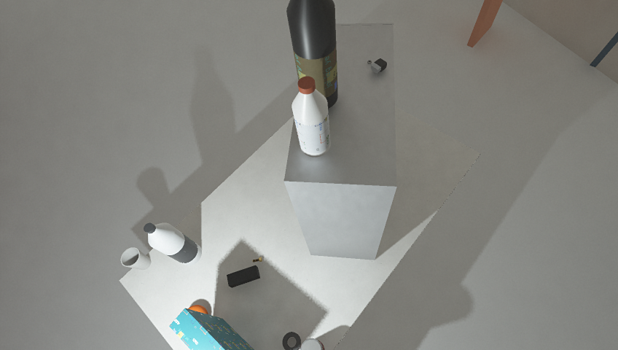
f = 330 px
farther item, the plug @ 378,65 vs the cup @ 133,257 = The cup
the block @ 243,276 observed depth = 1175mm
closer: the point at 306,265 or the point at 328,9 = The point at 328,9
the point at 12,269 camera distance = 2088mm
